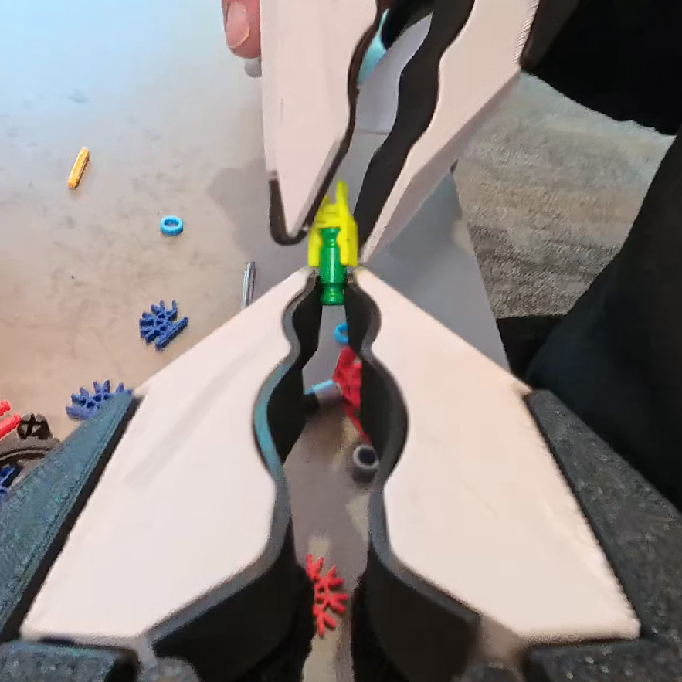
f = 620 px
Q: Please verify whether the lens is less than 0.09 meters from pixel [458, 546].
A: Yes.
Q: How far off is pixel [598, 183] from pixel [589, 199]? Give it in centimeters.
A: 9.7
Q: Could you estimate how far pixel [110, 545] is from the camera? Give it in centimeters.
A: 7.2
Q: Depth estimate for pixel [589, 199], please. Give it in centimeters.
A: 169.2
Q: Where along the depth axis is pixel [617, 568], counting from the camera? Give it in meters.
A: 0.069
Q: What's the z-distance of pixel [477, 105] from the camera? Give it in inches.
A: 5.8
